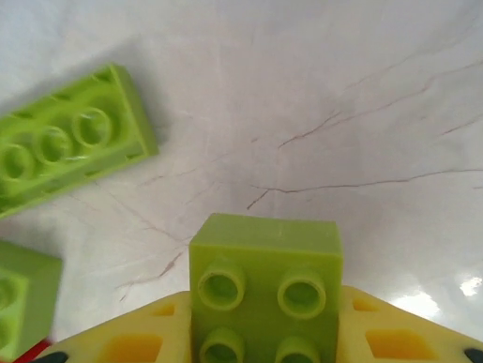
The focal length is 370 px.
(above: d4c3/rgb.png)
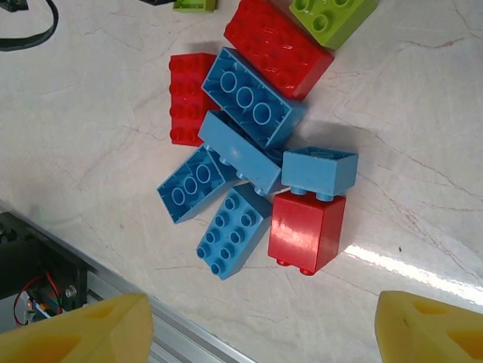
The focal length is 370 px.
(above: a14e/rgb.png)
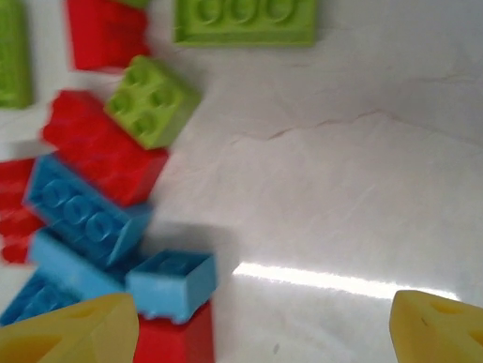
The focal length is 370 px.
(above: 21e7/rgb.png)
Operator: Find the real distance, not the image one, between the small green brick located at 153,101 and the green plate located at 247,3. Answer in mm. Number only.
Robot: 59
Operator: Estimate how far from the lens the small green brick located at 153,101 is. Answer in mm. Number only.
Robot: 168
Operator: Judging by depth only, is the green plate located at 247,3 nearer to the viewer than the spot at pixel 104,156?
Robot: Yes.
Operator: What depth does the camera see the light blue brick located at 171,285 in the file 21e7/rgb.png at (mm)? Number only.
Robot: 169
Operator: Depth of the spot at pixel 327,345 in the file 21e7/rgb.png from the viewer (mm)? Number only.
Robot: 180
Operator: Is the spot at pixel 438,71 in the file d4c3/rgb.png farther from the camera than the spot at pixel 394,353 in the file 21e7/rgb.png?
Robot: No.
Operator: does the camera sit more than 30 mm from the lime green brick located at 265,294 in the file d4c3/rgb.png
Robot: Yes.
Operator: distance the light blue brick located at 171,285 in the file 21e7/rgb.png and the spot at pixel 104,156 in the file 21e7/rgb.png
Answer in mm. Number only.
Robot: 72
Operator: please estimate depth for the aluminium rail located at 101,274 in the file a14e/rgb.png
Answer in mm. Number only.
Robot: 397
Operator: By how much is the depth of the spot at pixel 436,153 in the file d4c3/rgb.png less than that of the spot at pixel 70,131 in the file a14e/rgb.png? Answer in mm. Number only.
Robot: 279
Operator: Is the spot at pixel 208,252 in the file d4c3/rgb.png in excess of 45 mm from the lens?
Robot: Yes.
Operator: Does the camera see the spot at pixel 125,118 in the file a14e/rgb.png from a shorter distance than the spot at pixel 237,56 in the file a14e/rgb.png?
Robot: No.
